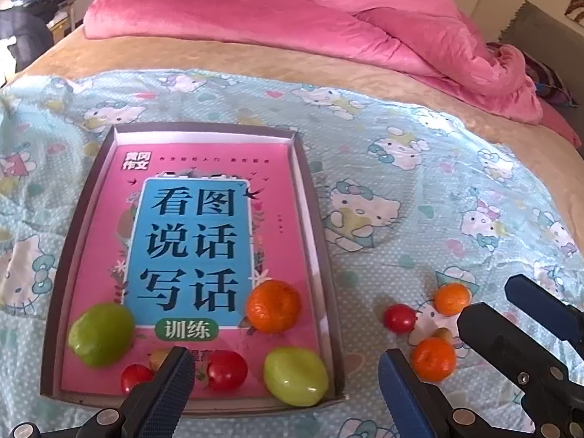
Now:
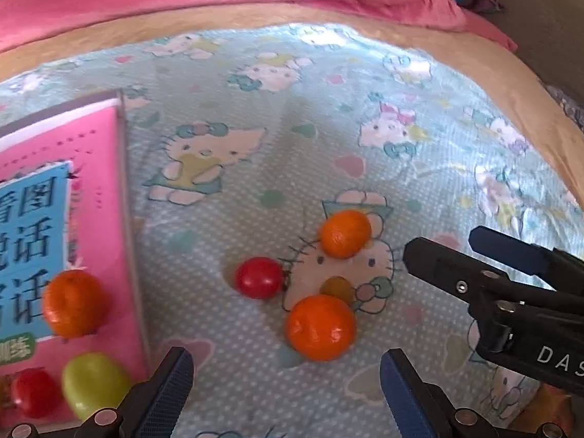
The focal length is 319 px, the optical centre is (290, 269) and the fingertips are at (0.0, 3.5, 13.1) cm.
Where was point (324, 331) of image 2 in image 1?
[439, 362]
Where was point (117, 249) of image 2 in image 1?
[301, 272]
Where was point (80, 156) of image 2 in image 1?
[257, 179]
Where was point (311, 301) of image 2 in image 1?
[432, 340]
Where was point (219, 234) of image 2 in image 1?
[373, 280]
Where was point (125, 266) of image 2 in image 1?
[310, 288]
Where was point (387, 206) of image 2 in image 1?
[476, 284]
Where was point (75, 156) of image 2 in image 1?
[251, 177]
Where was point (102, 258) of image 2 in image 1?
[287, 276]
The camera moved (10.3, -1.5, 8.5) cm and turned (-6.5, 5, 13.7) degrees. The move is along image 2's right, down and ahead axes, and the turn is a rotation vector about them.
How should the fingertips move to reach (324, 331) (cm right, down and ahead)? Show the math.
Match in image 1: (439, 362)
Lens distortion: too large to triangulate
Depth ≈ 18.5 cm
Right of the camera = (x - centre x) · depth / focal length = (324 - 290) · 18.5 / 319 = 2.0 cm
Down from the camera = (y - centre y) · depth / focal length = (331 - 269) · 18.5 / 319 = 3.6 cm
Offset = (right, down, depth) - fingertips = (2.0, 3.6, 18.5) - (0.0, 3.5, 13.1) = (2.0, 0.1, 5.4) cm
Between the fingers? no
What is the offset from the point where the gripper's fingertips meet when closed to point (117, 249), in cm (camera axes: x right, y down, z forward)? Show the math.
Match in image 1: (301, 272)
Lens distortion: too large to triangulate
Depth ≈ 20.3 cm
Right of the camera ≈ -12.3 cm
Down from the camera ≈ -1.4 cm
Offset = (right, down, depth) - fingertips = (-12.3, -1.4, 20.3) - (0.0, 3.5, 13.1) = (-12.3, -4.9, 7.2) cm
Between the fingers? no
